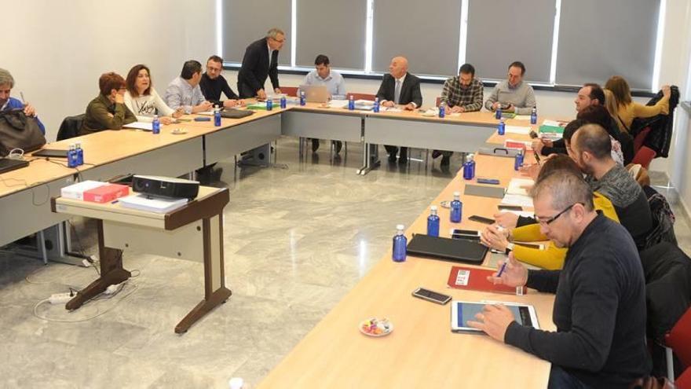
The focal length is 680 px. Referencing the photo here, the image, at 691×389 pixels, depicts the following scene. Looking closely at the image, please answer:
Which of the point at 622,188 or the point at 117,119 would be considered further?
the point at 117,119

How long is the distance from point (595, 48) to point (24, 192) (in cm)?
703

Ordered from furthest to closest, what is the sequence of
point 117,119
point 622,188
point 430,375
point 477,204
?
point 117,119
point 477,204
point 622,188
point 430,375

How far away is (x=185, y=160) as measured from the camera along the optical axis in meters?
6.01

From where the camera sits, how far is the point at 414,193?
6.82 metres

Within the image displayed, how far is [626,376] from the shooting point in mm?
2174

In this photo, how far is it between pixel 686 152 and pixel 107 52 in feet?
21.3

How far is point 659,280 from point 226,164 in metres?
6.00

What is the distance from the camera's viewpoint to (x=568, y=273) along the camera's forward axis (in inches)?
83.5

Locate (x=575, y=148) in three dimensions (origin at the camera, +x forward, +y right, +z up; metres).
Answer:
(3.39, 1.16, 0.23)

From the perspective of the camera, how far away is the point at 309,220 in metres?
5.86

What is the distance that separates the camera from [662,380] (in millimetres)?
2357

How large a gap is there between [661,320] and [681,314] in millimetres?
72

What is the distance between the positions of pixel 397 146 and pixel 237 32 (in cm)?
369

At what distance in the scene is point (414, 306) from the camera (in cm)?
249

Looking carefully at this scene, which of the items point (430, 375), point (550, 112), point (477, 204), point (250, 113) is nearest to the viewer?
point (430, 375)

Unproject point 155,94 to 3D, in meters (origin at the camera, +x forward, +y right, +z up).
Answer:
(6.71, -1.89, 0.99)

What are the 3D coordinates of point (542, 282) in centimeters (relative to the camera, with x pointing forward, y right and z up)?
(260, 76, -34)

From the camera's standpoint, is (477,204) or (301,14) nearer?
(477,204)

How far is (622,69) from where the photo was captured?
8500mm

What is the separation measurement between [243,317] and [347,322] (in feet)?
5.71

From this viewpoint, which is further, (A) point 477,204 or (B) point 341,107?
(B) point 341,107

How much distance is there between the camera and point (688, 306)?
250 centimetres
